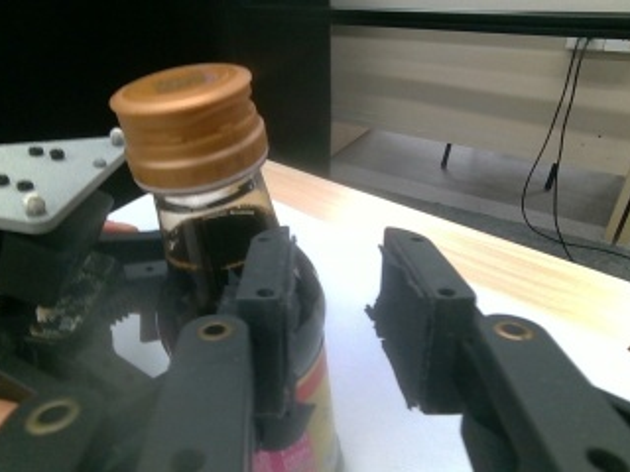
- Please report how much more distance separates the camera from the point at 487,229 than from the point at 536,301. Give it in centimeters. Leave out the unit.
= 115.0
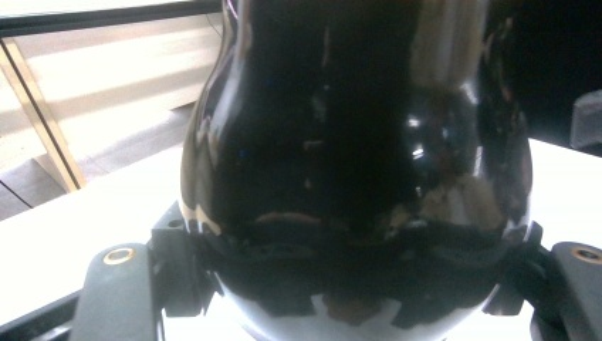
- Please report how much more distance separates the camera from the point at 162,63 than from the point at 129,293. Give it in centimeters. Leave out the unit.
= 133.3
